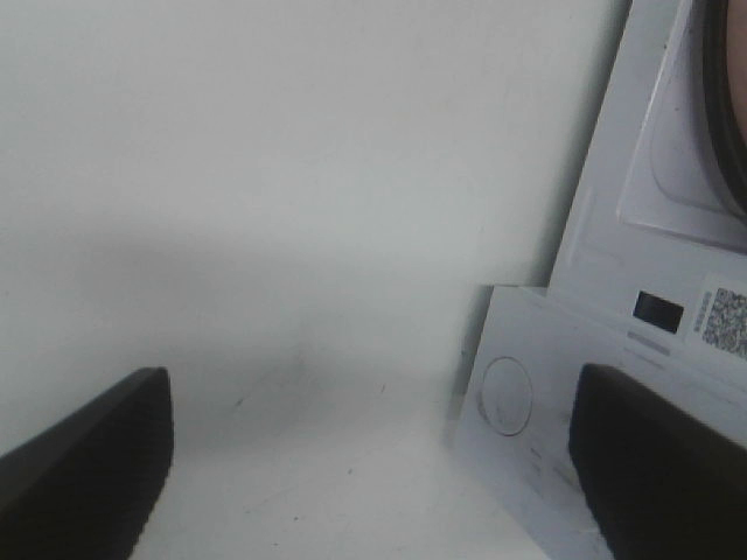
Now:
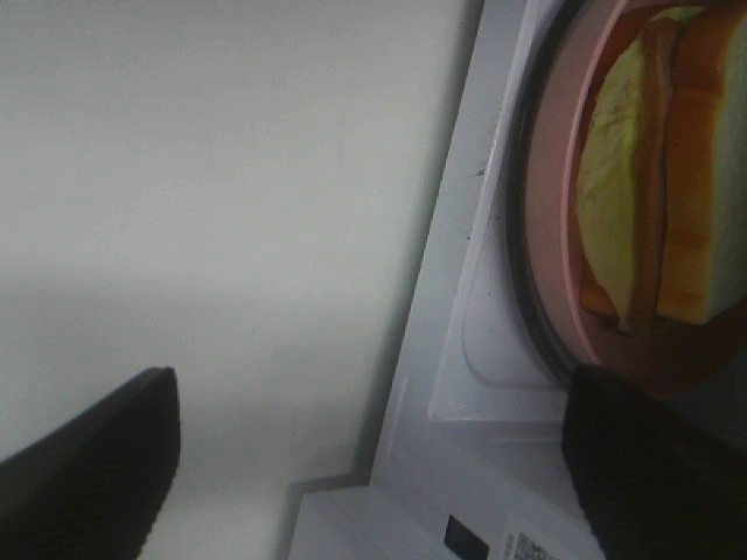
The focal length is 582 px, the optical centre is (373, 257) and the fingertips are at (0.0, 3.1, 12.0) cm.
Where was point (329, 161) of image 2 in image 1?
out of view
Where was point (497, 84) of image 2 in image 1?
out of view
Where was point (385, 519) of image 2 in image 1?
[574, 303]
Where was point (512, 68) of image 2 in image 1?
out of view
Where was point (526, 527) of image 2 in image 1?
[726, 283]
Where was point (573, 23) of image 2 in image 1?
out of view
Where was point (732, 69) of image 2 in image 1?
out of view
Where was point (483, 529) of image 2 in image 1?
[677, 294]
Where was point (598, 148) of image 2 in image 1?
out of view
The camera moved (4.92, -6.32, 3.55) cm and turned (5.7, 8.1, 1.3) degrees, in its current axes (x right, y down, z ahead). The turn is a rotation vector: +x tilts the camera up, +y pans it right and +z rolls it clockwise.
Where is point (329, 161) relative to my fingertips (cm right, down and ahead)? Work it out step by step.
Match in image 1: out of view, so can't triangulate
Estimated depth ≈ 25.6 cm
Right of the camera = (x - centre x) * depth / focal length = (329 - 373) * 25.6 / 582 = -1.9 cm
Down from the camera = (y - centre y) * depth / focal length = (161 - 257) * 25.6 / 582 = -4.2 cm
Offset = (right, down, depth) - fingertips = (-1.9, -4.2, 25.6) - (0.0, 3.1, 12.0) = (-1.9, -7.3, 13.6) cm
Would closing now pinch that exact spot? no
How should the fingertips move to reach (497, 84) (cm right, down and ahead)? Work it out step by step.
Match in image 1: out of view, so can't triangulate
Estimated depth ≈ 24.6 cm
Right of the camera = (x - centre x) * depth / focal length = (497 - 373) * 24.6 / 582 = 5.2 cm
Down from the camera = (y - centre y) * depth / focal length = (84 - 257) * 24.6 / 582 = -7.3 cm
Offset = (right, down, depth) - fingertips = (5.2, -7.3, 24.6) - (0.0, 3.1, 12.0) = (5.2, -10.4, 12.6) cm
Would closing now pinch that exact spot? no
